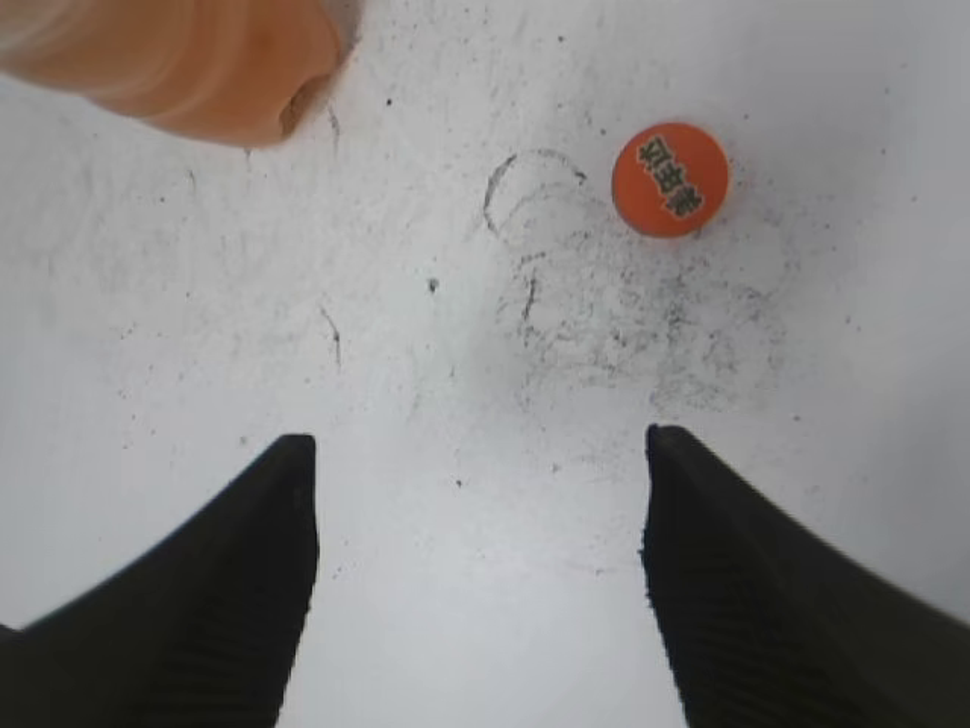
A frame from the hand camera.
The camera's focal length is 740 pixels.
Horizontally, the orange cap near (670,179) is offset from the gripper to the right.
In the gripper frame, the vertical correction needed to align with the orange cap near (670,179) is 3.2 cm up.
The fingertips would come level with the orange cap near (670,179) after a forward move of 8.5 cm.
